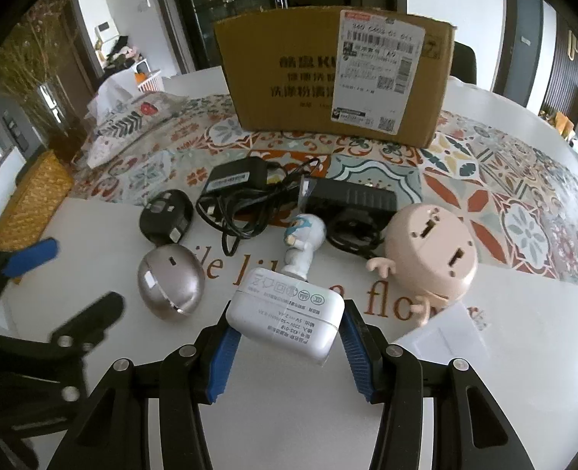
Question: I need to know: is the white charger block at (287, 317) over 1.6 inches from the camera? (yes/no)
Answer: yes

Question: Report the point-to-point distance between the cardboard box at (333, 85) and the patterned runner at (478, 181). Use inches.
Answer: approx. 7.4 inches

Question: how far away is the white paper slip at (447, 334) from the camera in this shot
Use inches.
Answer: approx. 4.3 inches

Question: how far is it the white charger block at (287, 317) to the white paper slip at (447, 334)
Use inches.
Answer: approx. 4.1 inches

